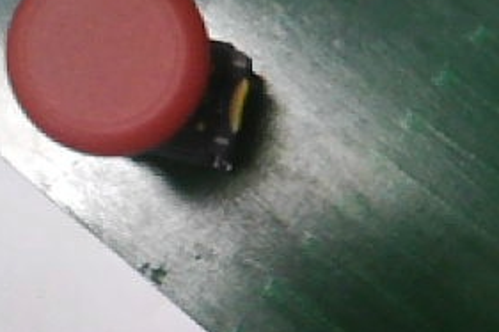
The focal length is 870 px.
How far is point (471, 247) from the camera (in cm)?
23.1
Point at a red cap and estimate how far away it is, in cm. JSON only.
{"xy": [107, 36], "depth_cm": 16.9}
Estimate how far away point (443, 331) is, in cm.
23.0
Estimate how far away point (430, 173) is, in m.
0.231
